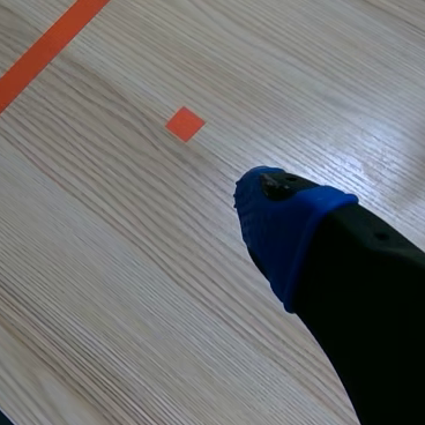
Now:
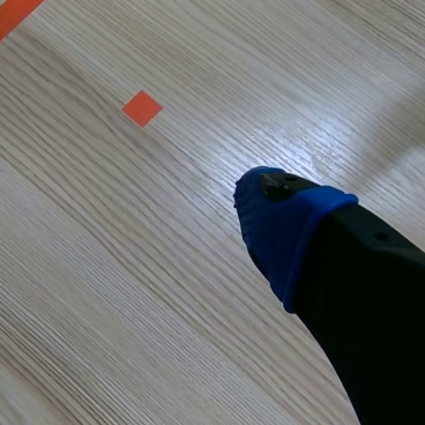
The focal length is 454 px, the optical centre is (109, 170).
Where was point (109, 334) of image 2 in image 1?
[163, 350]
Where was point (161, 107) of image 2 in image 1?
[203, 122]
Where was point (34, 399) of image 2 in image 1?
[90, 416]
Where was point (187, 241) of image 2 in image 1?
[238, 254]
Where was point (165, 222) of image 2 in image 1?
[214, 235]
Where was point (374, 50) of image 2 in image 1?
[421, 51]
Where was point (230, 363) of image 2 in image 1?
[290, 378]
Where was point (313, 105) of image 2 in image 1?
[360, 111]
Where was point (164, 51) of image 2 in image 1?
[204, 67]
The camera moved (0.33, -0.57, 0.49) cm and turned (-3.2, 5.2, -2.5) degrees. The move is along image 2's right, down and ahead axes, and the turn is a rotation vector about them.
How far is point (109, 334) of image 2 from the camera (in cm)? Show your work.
Same point in image 1: (163, 350)
Lens distortion: small
With the camera's turn undone = (163, 350) rotated by (3.2, -5.2, 2.5) degrees = (114, 322)
Disparity in y = 322 - 334 = -12 px
Pixels from centre = 322 - 170 = 152 px
Depth = (focal length * move down - pixels from centre * move ahead) / disparity = (454 * (-0.57) - 152 * 0.49) / (-12) = (-258.78 - 74.48) / (-12) = -333.26 / (-12) = 27.8 cm
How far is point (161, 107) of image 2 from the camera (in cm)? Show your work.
Same point in image 1: (203, 122)
Lens distortion: small
With the camera's turn undone = (203, 122) rotated by (3.2, -5.2, 2.5) degrees = (164, 100)
Disparity in y = 100 - 107 = -7 px, too small to triangulate
Depth ≈ 30.8 cm
